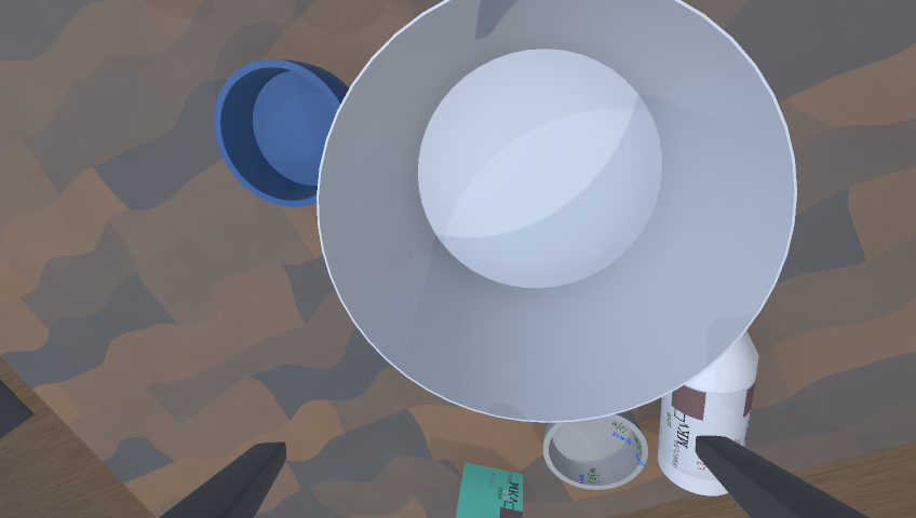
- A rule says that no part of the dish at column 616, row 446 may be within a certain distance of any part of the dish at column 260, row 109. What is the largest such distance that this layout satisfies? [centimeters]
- 25.0 cm
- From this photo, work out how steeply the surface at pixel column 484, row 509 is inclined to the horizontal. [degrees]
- 90 deg
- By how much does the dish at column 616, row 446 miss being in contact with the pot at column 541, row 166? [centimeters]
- 9.7 cm
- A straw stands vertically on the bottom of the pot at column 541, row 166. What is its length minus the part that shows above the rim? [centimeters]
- 12.0 cm
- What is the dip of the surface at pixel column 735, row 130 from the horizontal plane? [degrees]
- 80 deg
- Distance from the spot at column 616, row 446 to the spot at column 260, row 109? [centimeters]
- 39.2 cm
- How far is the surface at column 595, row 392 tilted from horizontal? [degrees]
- 83 deg
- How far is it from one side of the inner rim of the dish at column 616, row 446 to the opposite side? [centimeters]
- 7.4 cm
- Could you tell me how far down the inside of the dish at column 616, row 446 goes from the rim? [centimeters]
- 1.9 cm
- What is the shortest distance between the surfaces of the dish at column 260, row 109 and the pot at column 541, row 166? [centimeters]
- 2.8 cm
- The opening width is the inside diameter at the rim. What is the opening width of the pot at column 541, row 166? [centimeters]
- 21.0 cm
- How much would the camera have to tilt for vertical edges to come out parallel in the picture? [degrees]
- 66 deg
